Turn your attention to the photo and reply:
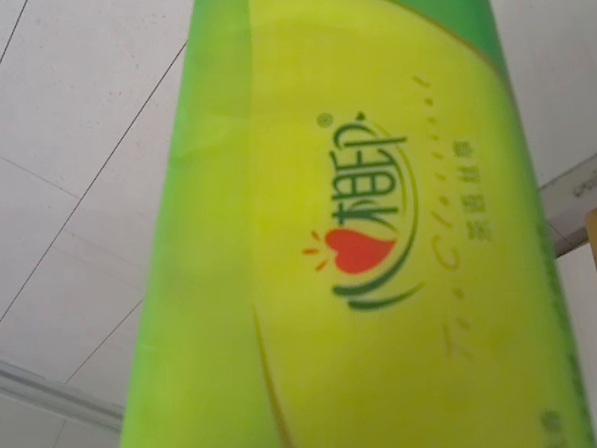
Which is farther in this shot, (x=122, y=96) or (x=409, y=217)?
(x=122, y=96)

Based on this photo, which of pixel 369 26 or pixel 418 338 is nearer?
pixel 418 338

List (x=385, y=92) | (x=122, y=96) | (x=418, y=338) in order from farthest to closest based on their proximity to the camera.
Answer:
(x=122, y=96) → (x=385, y=92) → (x=418, y=338)

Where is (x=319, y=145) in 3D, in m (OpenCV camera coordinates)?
(0.004, -0.013, 0.089)

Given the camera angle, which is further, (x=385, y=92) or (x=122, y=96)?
(x=122, y=96)

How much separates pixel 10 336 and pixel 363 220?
901mm

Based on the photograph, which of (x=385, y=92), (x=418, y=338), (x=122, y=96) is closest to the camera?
(x=418, y=338)

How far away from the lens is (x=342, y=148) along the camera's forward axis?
0.088 meters

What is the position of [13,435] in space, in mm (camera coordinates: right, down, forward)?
(-434, 302, 870)

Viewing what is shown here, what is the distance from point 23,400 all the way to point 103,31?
0.655 metres

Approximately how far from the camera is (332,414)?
6.9 centimetres

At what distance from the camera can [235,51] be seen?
103 millimetres

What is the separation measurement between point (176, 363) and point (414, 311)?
0.113ft

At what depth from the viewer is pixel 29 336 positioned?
2.772 feet

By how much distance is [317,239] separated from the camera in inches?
3.16

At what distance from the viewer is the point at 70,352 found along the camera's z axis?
2.842 feet

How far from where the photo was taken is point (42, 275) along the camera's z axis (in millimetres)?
737

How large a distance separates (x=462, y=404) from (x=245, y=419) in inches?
1.13

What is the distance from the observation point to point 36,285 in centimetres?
75.3

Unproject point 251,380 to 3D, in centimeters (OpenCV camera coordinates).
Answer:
(-0.6, 2.0, 7.3)

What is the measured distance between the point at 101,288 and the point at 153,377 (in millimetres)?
715

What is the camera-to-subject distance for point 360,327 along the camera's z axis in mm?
73
